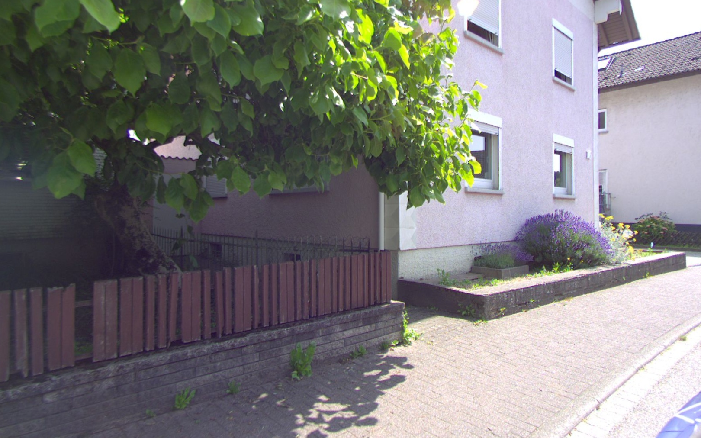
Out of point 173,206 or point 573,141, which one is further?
point 573,141

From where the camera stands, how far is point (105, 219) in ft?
15.0

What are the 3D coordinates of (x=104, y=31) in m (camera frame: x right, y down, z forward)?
(-0.91, -0.67, 1.55)

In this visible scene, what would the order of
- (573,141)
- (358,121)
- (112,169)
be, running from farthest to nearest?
(573,141) → (112,169) → (358,121)

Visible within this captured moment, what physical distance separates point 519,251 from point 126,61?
7068 millimetres

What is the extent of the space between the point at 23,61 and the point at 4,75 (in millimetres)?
113

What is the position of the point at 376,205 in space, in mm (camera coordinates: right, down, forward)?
(401, -209, 6631)

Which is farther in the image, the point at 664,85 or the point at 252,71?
the point at 664,85

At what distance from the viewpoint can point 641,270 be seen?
8652mm

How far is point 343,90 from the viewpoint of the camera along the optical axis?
3.20m

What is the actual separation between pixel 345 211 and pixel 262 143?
3.14m

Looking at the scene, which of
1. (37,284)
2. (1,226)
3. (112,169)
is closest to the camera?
(37,284)

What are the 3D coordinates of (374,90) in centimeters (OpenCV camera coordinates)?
(16, -82, 283)

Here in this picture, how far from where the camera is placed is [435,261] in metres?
6.91

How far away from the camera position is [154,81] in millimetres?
2456

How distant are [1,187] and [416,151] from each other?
7.22 metres

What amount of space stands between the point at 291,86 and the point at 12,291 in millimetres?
5915

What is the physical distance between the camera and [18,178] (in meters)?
7.45

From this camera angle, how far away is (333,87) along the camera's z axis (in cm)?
280

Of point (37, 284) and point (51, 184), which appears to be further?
point (37, 284)

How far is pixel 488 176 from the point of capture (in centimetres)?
854

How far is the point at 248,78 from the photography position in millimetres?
2426

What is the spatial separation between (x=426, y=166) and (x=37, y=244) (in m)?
7.47
